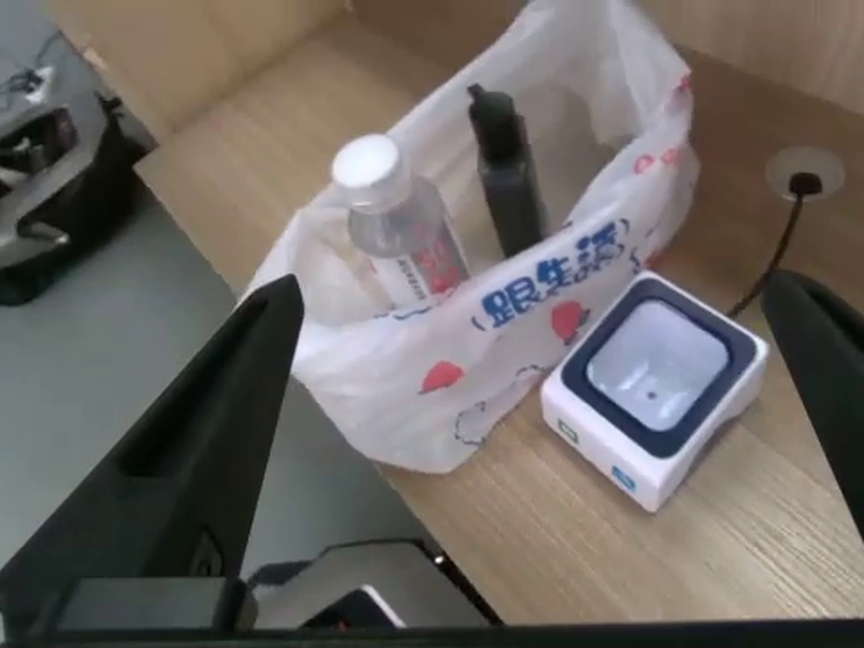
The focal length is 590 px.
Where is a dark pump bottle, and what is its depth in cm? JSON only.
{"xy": [508, 171], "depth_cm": 41.1}
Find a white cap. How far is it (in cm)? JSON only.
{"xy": [371, 164], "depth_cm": 29.7}
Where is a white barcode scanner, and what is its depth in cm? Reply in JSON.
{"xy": [656, 382], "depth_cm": 34.5}
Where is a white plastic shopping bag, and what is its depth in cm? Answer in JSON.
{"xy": [449, 389], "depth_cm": 36.6}
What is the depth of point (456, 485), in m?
0.402
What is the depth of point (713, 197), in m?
0.479
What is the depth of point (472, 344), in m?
0.351
